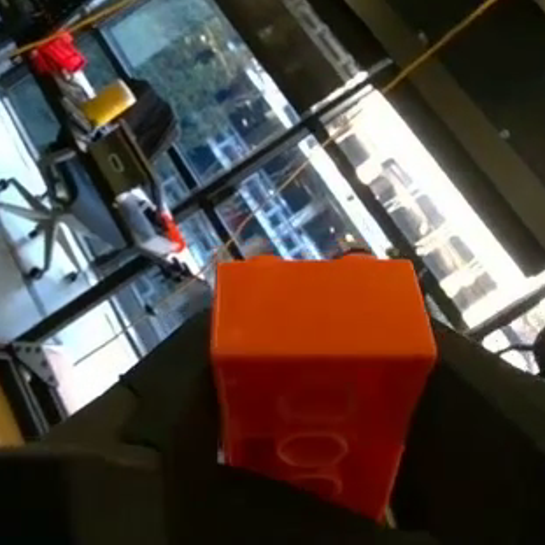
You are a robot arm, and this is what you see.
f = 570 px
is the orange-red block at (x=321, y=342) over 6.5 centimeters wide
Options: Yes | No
No
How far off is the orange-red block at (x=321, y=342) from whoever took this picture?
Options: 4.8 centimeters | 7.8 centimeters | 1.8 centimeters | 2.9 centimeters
7.8 centimeters
